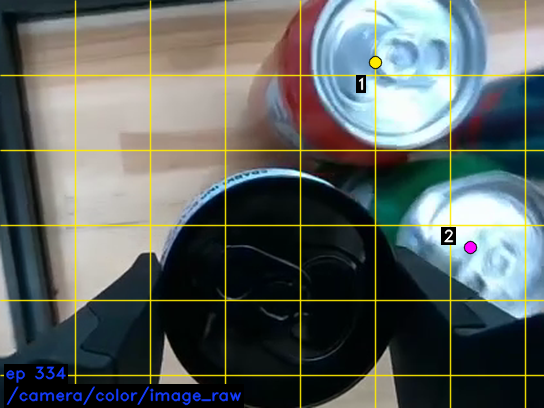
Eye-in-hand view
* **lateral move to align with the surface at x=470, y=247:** Right by 7.5 cm
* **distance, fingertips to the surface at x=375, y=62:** 8.3 cm
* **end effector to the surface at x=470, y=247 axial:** 2.7 cm
